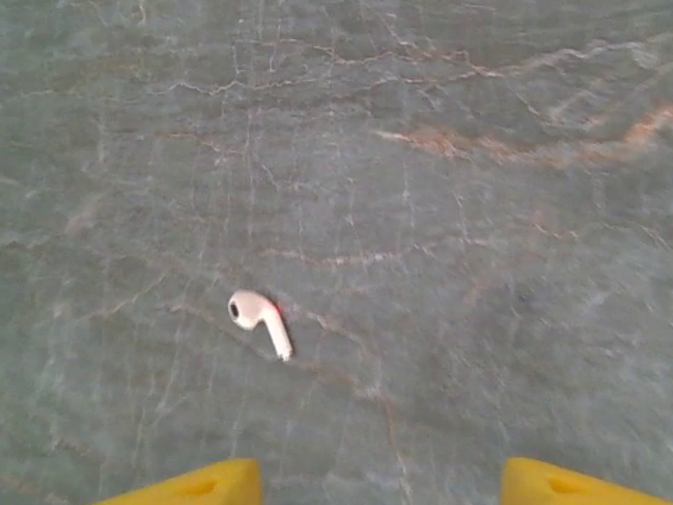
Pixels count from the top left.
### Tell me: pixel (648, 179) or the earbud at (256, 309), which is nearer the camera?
pixel (648, 179)

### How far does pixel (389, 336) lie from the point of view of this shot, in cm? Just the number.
21.3

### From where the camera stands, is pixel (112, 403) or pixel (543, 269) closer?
pixel (543, 269)

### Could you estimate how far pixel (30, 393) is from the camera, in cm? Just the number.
26.3

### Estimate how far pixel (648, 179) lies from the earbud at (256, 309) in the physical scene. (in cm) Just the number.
15.7

